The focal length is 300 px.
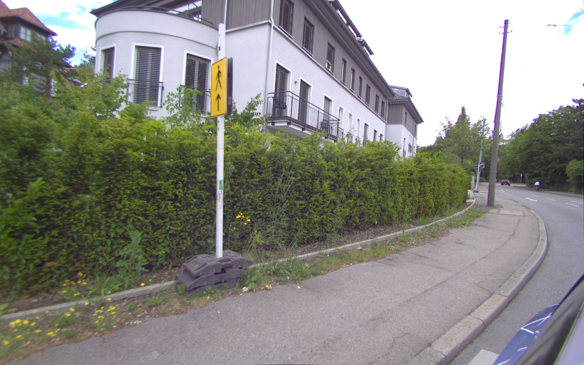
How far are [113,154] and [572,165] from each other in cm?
6129

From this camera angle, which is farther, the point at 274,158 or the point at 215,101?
the point at 274,158

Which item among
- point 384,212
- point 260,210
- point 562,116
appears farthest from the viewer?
point 562,116

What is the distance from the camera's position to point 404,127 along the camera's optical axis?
3480cm

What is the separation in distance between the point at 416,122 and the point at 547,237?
37.8 meters

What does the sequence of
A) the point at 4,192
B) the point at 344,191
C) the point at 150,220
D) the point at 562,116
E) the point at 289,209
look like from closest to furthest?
the point at 4,192
the point at 150,220
the point at 289,209
the point at 344,191
the point at 562,116

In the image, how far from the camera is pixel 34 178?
3.12m

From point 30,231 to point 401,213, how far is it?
747 centimetres

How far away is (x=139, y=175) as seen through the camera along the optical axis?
372 cm

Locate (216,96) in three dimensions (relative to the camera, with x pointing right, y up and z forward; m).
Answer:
(-0.86, 0.96, 3.65)

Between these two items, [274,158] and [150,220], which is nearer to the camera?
[150,220]

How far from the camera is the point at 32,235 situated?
3.01 metres

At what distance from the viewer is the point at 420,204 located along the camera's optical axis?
8893mm

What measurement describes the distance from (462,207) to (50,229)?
13.9 m

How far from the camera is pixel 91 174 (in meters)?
3.47

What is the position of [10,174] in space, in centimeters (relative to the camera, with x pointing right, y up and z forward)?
(-281, 4, 306)

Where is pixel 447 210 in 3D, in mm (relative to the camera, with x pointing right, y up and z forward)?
(5888, -1106, 11176)

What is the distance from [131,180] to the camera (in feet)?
12.2

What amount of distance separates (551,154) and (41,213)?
226ft

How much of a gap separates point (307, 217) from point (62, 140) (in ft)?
12.2

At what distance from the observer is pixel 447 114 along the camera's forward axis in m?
16.8

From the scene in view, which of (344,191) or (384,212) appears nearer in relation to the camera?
(344,191)

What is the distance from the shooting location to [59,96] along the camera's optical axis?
26.1 ft
